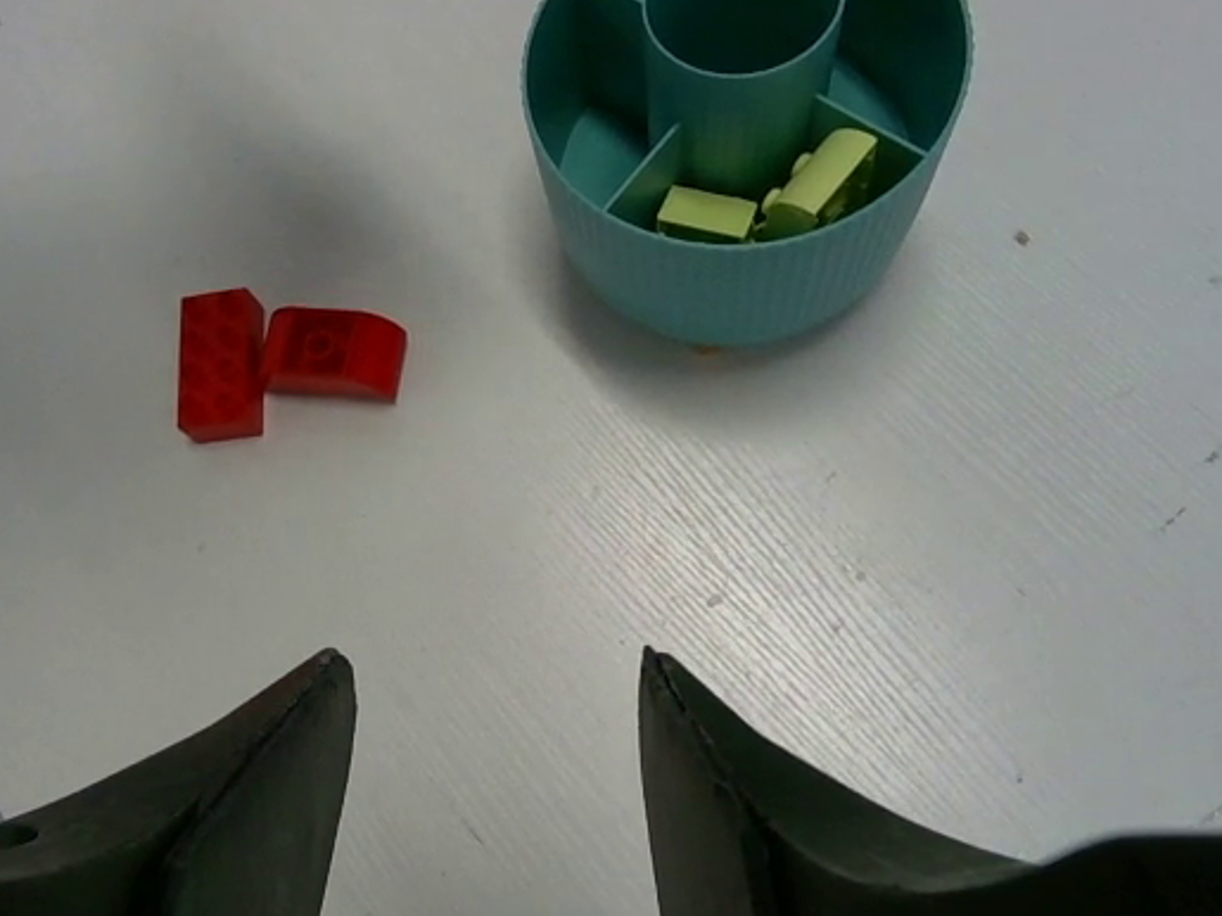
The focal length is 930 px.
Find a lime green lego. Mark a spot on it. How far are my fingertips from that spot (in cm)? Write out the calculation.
Where the fingertips would meet: at (495, 672), depth ≈ 14.9 cm
Lime green lego: at (701, 217), depth ≈ 32.3 cm
Forward = object depth − fingertip depth = 32.3 − 14.9 = 17.4 cm
Right of the fingertips ≈ 6.4 cm
Down from the fingertips ≈ -13.9 cm
Distance = √(forward² + right² + down²) = √(17.4² + 6.4² + (-13.9)²) = 23.2 cm
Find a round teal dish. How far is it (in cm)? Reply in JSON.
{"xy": [658, 86], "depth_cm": 30.2}
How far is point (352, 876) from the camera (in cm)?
35.9
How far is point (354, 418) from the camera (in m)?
0.406
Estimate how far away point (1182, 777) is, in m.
0.323
